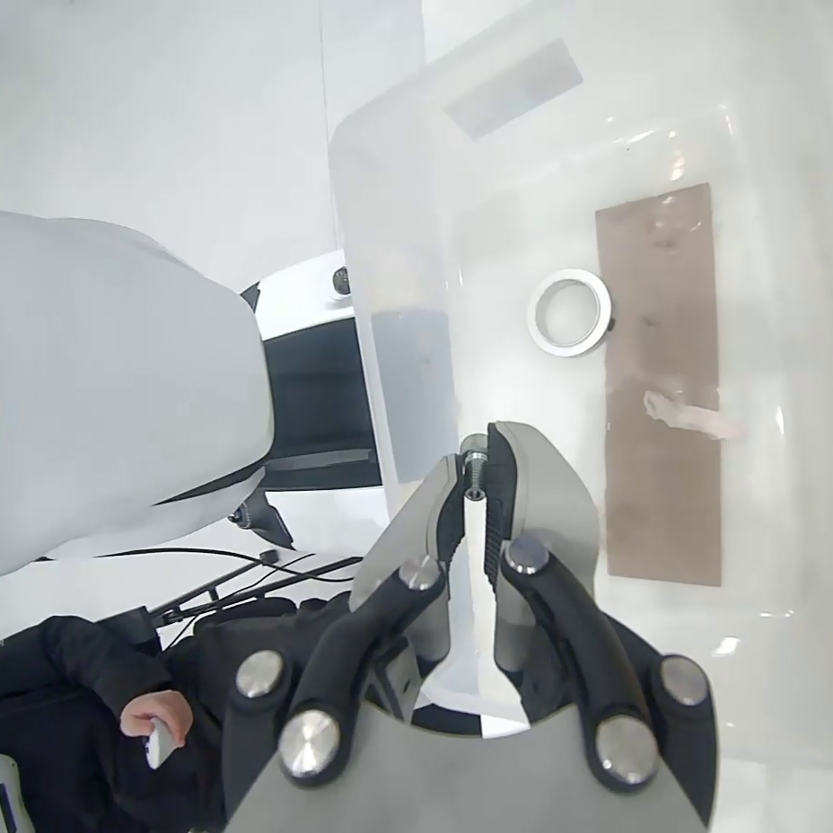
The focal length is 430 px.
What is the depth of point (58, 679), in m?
0.719
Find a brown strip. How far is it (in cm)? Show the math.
Location: (658, 265)
Opposite edges: (654, 197), (666, 579)
Span in the image = sqrt((666 - 654)^2 + (579 - 197)^2) = 382 px
Actual span: about 21.4 cm
Depth = focal length * actual span / span in the image = 430 * 21.4 / 382 = 24.1 cm
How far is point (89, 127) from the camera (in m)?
1.691
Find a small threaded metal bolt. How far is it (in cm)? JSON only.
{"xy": [474, 492], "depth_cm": 12.7}
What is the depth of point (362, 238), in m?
0.212
